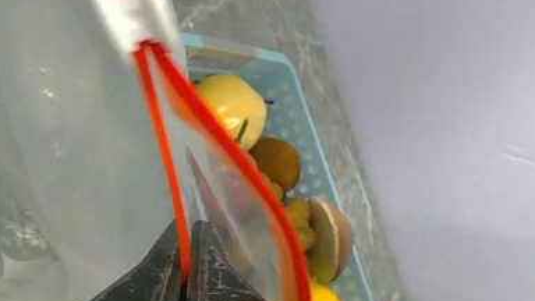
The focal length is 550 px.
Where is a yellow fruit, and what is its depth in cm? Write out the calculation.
Position in the image: (231, 105)
Edges: (215, 75), (261, 135)
Apparent size = √((261 - 215)² + (135 - 75)²) = 76 px
Actual size ≈ 6.7 cm
Depth = focal length × actual size / apparent size = 550 × 6.7 / 76 = 48.5 cm
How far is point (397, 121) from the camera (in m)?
0.849
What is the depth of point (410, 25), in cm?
83.4
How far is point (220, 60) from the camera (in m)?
0.478
